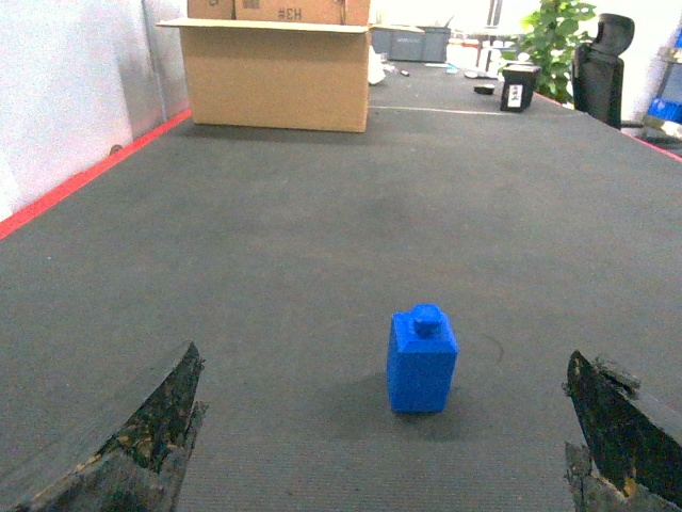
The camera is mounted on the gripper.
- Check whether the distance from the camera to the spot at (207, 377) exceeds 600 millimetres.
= No
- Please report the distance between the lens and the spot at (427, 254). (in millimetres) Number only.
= 586
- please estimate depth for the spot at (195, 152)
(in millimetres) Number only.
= 947
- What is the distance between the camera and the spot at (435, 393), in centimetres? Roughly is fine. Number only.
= 34
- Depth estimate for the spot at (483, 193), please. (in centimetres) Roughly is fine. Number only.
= 80
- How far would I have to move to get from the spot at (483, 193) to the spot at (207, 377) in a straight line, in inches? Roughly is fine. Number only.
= 24
